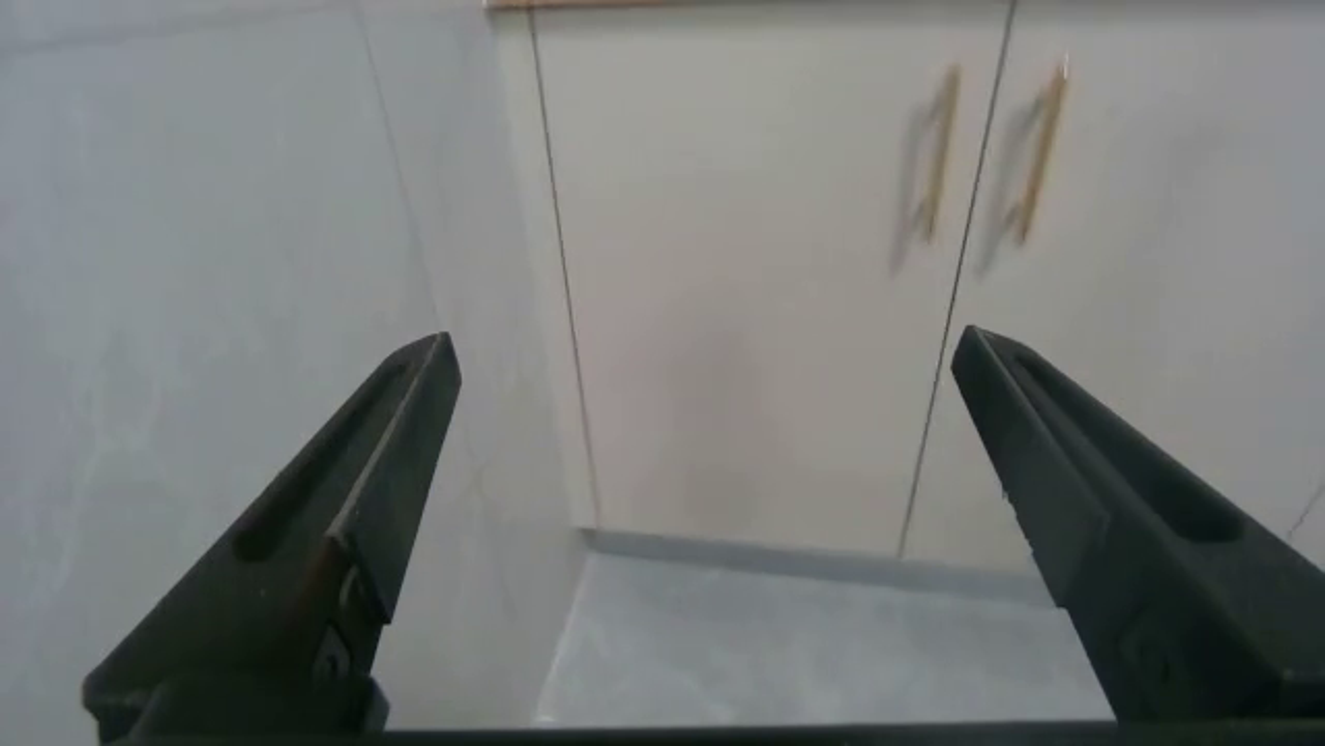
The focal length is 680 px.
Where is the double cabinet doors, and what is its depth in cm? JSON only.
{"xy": [767, 311], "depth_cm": 71.9}
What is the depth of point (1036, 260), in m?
0.64
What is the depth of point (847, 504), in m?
0.85
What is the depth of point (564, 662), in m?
0.90
